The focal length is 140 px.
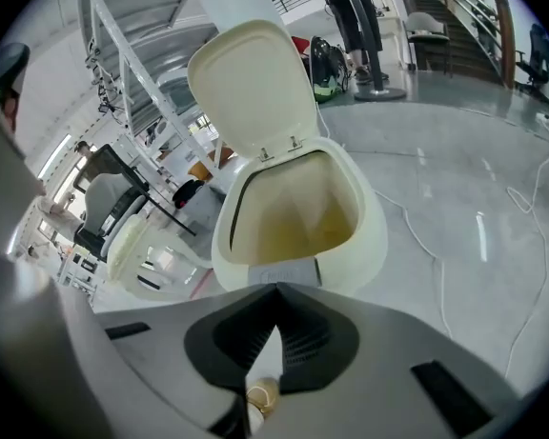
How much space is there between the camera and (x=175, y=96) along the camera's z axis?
1.337 feet

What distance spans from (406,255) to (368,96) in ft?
2.274

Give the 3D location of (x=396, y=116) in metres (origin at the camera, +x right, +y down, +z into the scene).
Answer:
(0.534, -0.445, 0.421)

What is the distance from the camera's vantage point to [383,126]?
1.601 ft

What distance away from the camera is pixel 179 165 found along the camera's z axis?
1.208 m

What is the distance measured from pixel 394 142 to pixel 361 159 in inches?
7.35

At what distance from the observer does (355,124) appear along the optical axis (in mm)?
562

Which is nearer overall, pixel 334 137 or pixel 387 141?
pixel 387 141

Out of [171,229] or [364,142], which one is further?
[171,229]

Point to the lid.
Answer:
(252,78)

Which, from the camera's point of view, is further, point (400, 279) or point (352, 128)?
point (352, 128)

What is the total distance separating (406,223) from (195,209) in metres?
0.906

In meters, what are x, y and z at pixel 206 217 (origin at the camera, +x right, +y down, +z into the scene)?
(-0.376, -0.007, 0.755)

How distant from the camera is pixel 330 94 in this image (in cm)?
60.5

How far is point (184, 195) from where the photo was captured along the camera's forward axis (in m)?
0.793

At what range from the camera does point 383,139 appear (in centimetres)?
53.6

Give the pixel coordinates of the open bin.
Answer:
(378, 222)

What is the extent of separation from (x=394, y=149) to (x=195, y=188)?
1111mm

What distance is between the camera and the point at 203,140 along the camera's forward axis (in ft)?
4.684
